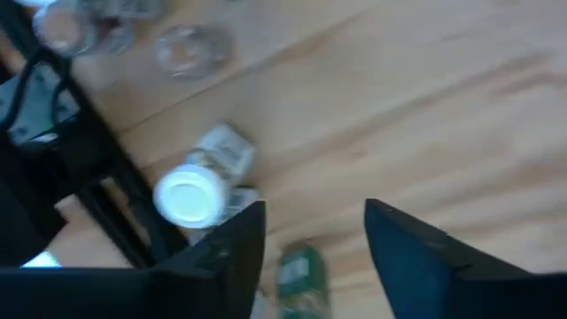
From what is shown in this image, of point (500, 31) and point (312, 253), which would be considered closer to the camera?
point (500, 31)

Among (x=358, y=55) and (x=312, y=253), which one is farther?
(x=312, y=253)

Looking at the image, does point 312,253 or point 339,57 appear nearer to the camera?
point 339,57

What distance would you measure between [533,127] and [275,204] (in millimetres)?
256

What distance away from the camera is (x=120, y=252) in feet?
1.157

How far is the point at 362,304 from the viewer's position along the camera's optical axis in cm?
36.5

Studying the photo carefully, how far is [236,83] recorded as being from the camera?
0.870 feet

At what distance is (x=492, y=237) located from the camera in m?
0.308

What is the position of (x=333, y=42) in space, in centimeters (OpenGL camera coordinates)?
(4.1, 10.1, -24.4)

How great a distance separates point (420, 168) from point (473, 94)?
0.081 m

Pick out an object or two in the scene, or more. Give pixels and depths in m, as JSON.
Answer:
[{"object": "green jar", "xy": [299, 275], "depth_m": 0.285}, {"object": "white-topped jar", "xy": [189, 195], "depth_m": 0.196}]

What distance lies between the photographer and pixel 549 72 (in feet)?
0.781

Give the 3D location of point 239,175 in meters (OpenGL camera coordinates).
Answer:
(-0.038, -0.011, -0.237)

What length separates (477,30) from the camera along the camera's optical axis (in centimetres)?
23.0

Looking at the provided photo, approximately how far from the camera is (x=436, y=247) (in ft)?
0.216

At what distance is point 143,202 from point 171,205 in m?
0.133

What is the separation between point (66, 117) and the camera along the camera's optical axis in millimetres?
266

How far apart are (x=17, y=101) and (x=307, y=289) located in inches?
12.33
